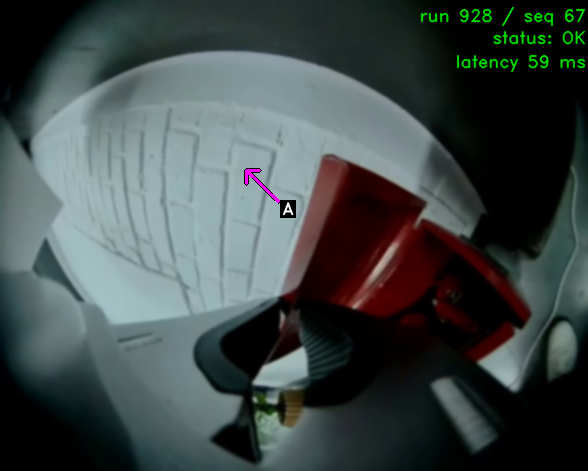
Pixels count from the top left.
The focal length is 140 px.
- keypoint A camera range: 7 inches
